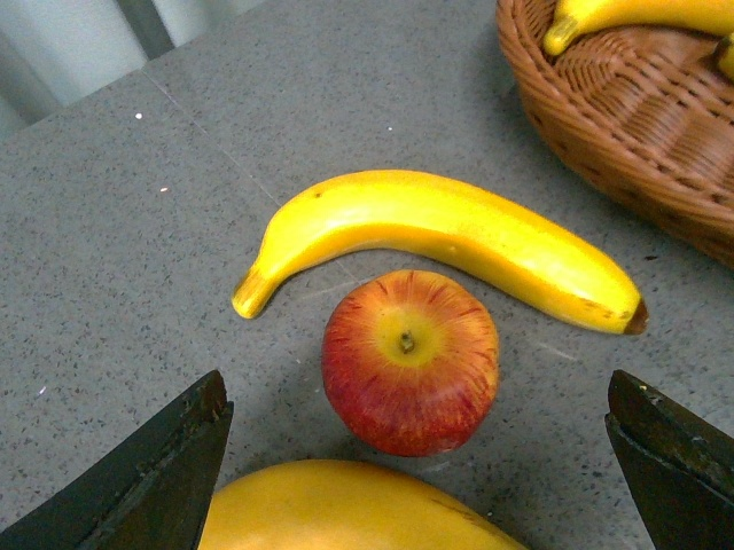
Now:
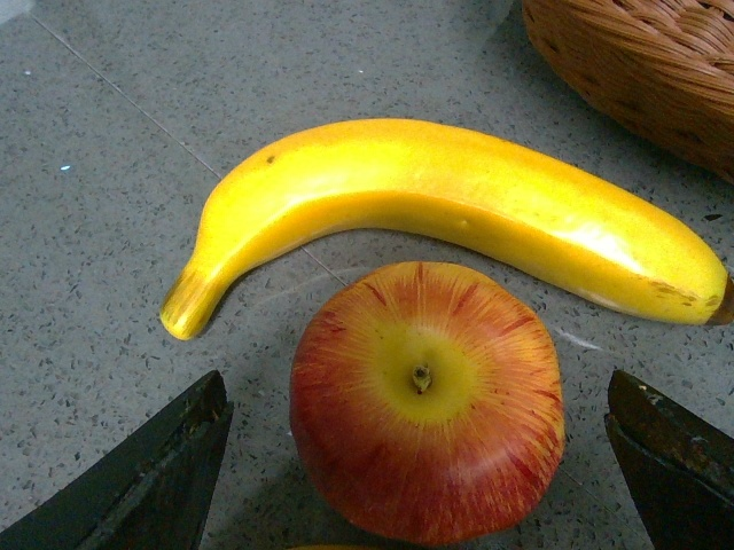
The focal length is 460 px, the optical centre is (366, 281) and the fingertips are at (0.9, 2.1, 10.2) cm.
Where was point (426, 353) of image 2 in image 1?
[410, 326]
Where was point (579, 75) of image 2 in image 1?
[556, 142]
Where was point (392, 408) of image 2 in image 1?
[386, 356]
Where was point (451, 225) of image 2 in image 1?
[444, 249]
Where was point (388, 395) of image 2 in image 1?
[384, 348]
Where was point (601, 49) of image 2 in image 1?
[562, 131]
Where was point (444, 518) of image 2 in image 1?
[411, 421]
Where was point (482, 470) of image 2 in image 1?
[436, 395]
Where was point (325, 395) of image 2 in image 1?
[344, 345]
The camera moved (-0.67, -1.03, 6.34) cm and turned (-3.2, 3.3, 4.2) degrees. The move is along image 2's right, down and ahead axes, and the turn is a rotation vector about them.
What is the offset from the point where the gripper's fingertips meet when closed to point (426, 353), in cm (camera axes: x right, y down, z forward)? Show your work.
Match in image 1: (410, 326)
Lens distortion: small
Without the rotation = (410, 326) rotated by (3.2, -3.3, -4.2) degrees = (385, 298)
Parallax in y = 298 − 353 = -55 px
Pixels from centre = 298 − 281 = 17 px
Depth = (focal length × move down − pixels from centre × move ahead) ÷ parallax = (460 × (-1.03) − 17 × 6.34) ÷ (-55) = (-473.8 − 107.78) ÷ (-55) = -581.58 ÷ (-55) = 10.6 cm
Right of the camera = (x − centre x) × depth ÷ focal length = (426 − 366) × 10.6 ÷ 460 = 1.4 cm
Down from the camera = (y − centre y) × depth ÷ focal length = (353 − 281) × 10.6 ÷ 460 = 1.7 cm
Offset = (right, down, depth) − fingertips = (1.4, 1.7, 10.6) − (0.9, 2.1, 10.2) = (0.5, -0.4, 0.4) cm
Between the fingers? maybe
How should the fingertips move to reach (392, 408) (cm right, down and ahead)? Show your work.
Match in image 1: (386, 356)
Lens distortion: small
Without the rotation = (386, 356) rotated by (3.2, -3.3, -4.2) degrees = (364, 329)
Parallax in y = 329 − 408 = -79 px
Pixels from centre = 329 − 281 = 48 px
Depth = (focal length × move down − pixels from centre × move ahead) ÷ parallax = (460 × (-1.03) − 48 × 6.34) ÷ (-79) = (-473.8 − 304.32) ÷ (-79) = -778.12 ÷ (-79) = 9.8 cm
Right of the camera = (x − centre x) × depth ÷ focal length = (392 − 366) × 9.8 ÷ 460 = 0.6 cm
Down from the camera = (y − centre y) × depth ÷ focal length = (408 − 281) × 9.8 ÷ 460 = 2.7 cm
Offset = (right, down, depth) − fingertips = (0.6, 2.7, 9.8) − (0.9, 2.1, 10.2) = (-0.3, 0.6, -0.4) cm
Between the fingers? yes
